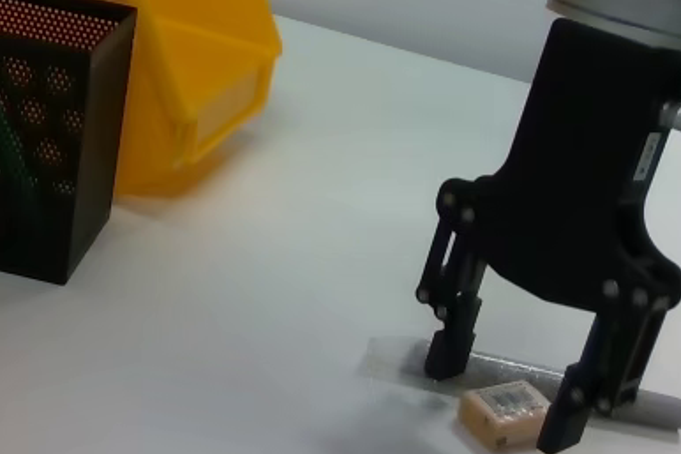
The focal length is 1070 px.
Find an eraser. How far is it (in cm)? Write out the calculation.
Position in the image: (501, 410)
Endpoints: (501, 386), (508, 449)
Size in the image = √((508 - 501)² + (449 - 386)²) = 63 px
Actual size ≈ 2.5 cm
Depth = focal length × actual size / size in the image = 1070 × 2.5 / 63 = 42.5 cm
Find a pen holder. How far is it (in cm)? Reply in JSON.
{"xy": [29, 128], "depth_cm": 44.5}
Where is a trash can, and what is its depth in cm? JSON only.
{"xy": [122, 25], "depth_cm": 46.6}
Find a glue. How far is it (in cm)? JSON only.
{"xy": [651, 407], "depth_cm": 44.2}
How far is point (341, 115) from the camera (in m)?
0.72
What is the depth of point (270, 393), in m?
0.42
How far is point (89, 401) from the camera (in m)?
0.40
